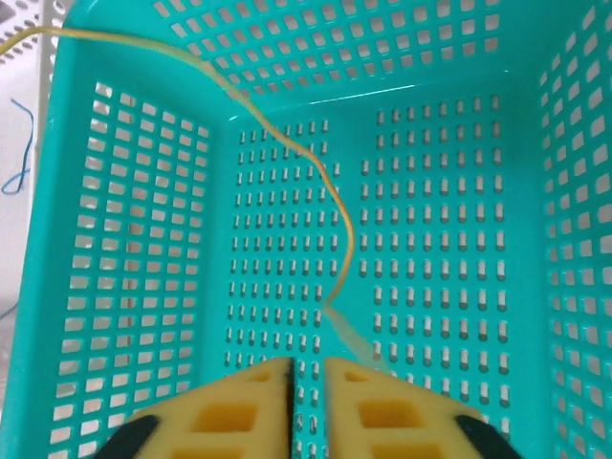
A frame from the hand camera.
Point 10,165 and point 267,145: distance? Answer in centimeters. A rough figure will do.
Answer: About 31 cm apart.
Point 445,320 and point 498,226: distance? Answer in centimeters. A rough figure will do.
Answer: About 6 cm apart.
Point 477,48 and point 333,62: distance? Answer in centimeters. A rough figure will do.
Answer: About 8 cm apart.
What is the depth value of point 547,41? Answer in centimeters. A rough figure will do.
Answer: It's 17 cm away.
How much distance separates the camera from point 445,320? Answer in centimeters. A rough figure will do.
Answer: 20 cm or so.
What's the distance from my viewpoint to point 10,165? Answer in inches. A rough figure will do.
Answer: I'd say 15 in.
